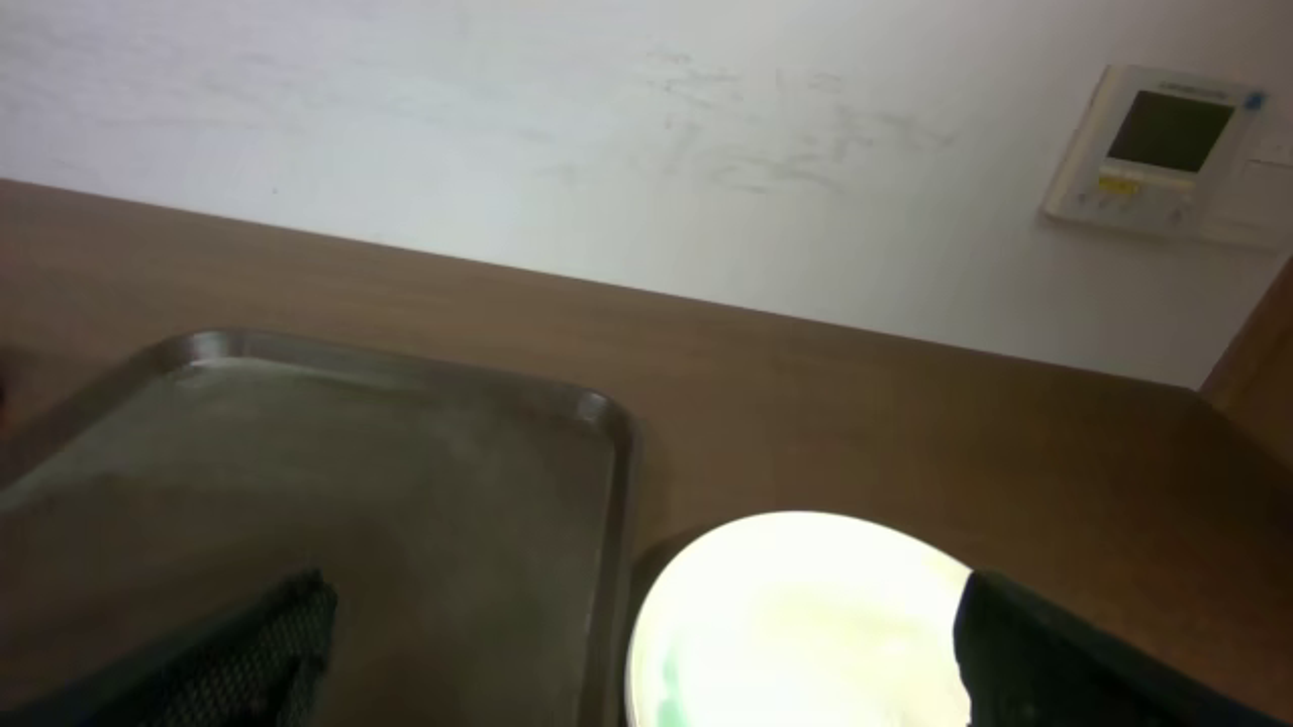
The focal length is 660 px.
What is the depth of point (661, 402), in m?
0.465
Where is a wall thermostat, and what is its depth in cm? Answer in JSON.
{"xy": [1160, 144], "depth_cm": 52.3}
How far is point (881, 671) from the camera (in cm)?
29.5
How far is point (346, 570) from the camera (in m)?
0.297
